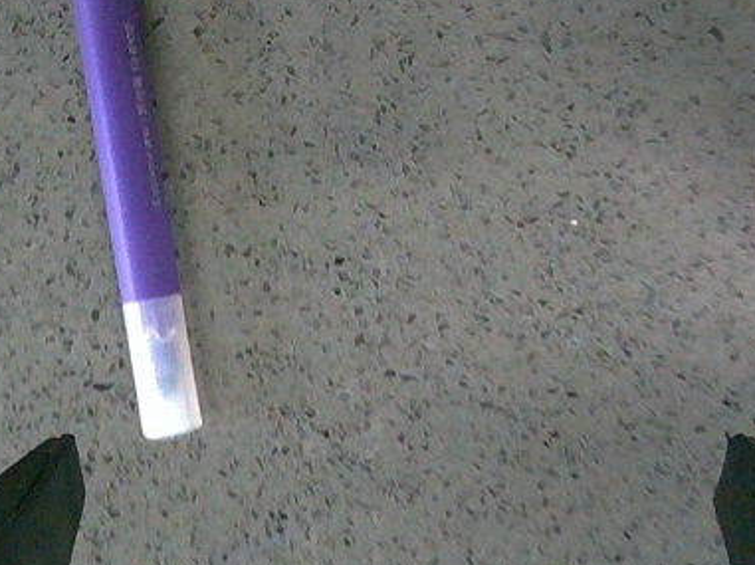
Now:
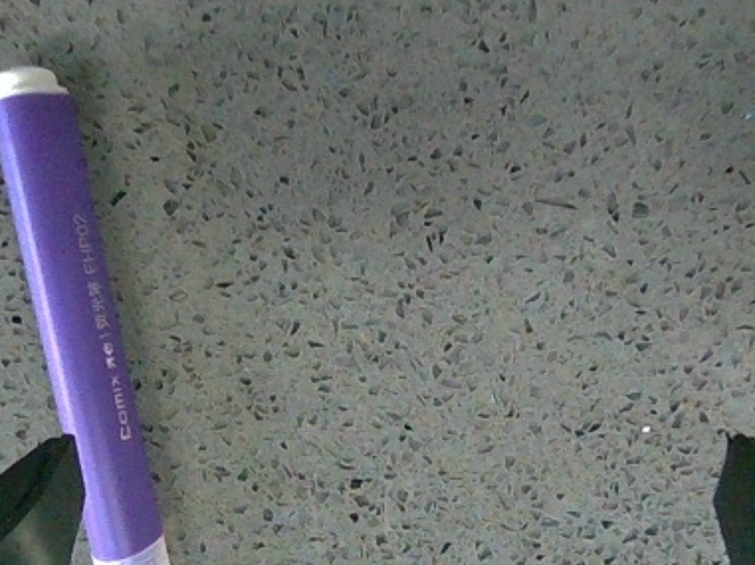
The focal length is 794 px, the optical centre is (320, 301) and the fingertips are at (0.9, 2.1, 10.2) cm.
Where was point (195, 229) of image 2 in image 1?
[217, 50]
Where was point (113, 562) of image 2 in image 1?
[139, 302]
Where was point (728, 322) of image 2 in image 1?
[638, 136]
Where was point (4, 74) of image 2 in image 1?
out of view
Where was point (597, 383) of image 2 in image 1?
[534, 183]
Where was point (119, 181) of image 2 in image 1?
[159, 10]
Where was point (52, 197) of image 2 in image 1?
[109, 7]
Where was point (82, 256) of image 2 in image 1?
[129, 56]
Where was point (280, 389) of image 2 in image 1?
[280, 181]
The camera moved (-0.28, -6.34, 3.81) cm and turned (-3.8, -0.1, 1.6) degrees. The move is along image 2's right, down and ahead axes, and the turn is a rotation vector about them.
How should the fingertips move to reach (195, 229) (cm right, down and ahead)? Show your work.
Same point in image 1: (217, 50)
Lens distortion: small
With the camera's turn undone = (217, 50) rotated by (3.8, 0.1, -1.6) degrees = (208, -6)
Parallax in y = -6 - 229 = -235 px
Pixels from centre = -6 - 301 = -307 px
Depth = (focal length · move down - pixels from centre · move ahead) / parallax = (794 · (-6.34) - (-307) · 3.81) / (-235) = (-5033.96 - (-1169.67)) / (-235) = -3864.29 / (-235) = 16.4 cm
Right of the camera = (x - centre x) · depth / focal length = (195 - 320) · 16.4 / 794 = -2.6 cm
Down from the camera = (y - centre y) · depth / focal length = (229 - 301) · 16.4 / 794 = -1.5 cm
From the fingertips = (right, down, depth) - fingertips = (-2.6, -1.5, 16.4) - (0.9, 2.1, 10.2) = (-3.5, -3.6, 6.2) cm
Would the fingertips close on that exact spot? no
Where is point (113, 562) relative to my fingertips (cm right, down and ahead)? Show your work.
Same point in image 1: (139, 302)
Lens distortion: small
With the camera's turn undone = (139, 302) rotated by (3.8, 0.1, -1.6) degrees = (139, 254)
Parallax in y = 254 - 562 = -308 px
Pixels from centre = 254 - 301 = -47 px
Depth = (focal length · move down - pixels from centre · move ahead) / parallax = (794 · (-6.34) - (-47) · 3.81) / (-308) = (-5033.96 - (-179.07)) / (-308) = -4854.89 / (-308) = 15.8 cm
Right of the camera = (x - centre x) · depth / focal length = (113 - 320) · 15.8 / 794 = -4.1 cm
Down from the camera = (y - centre y) · depth / focal length = (562 - 301) · 15.8 / 794 = 5.2 cm
From the fingertips = (right, down, depth) - fingertips = (-4.1, 5.2, 15.8) - (0.9, 2.1, 10.2) = (-5.0, 3.1, 5.6) cm
Would the fingertips close on that exact spot? no
